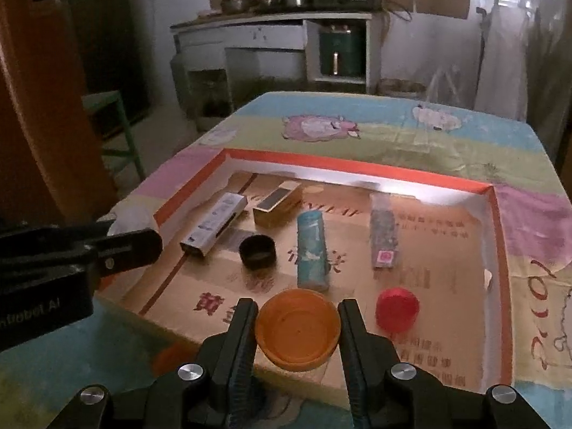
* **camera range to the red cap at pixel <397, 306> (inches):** 8.5
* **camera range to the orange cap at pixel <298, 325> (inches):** 4.5
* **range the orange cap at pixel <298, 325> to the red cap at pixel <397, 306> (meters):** 0.123
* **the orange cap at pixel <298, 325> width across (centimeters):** 3.0
